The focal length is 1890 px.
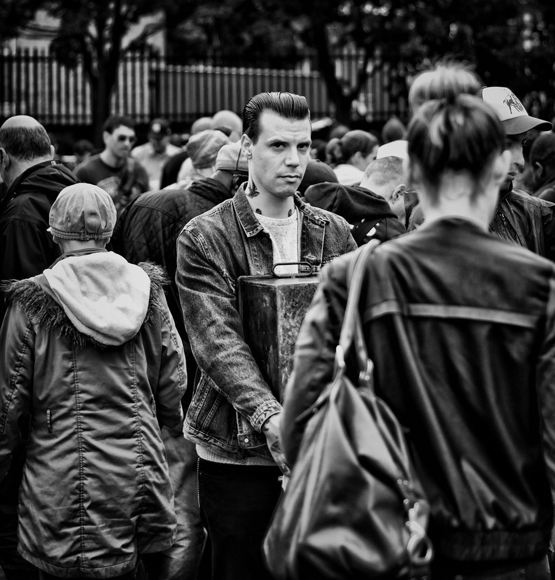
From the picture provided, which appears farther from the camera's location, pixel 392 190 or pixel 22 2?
pixel 22 2

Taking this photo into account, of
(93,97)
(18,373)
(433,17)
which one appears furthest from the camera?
(93,97)

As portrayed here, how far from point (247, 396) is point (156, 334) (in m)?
1.99

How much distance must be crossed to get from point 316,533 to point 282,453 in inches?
85.9

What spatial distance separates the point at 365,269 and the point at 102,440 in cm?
345

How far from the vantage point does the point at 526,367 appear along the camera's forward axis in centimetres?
493

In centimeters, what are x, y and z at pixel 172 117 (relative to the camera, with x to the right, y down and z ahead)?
(-259, -423, 4637)

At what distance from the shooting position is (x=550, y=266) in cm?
493

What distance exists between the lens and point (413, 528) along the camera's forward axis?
14.6 feet

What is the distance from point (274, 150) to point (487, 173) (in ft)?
9.10

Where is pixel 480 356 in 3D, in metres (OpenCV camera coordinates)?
(0.53, 0.17, 4.89)

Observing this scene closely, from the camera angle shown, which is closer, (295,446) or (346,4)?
(295,446)

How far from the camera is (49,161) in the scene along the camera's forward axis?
11672mm

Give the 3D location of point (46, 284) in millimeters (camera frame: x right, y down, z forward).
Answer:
(-1012, -25, 8266)

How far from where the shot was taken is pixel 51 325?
26.6 feet

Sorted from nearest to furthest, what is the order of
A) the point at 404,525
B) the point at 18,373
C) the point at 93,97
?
the point at 404,525
the point at 18,373
the point at 93,97

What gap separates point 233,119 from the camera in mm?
18937

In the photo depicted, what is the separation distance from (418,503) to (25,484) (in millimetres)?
3991

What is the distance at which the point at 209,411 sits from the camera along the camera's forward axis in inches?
288

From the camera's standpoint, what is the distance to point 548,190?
537 inches

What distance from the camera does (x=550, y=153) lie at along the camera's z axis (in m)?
14.6

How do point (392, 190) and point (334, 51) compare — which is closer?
point (392, 190)

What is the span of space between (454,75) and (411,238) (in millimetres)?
543
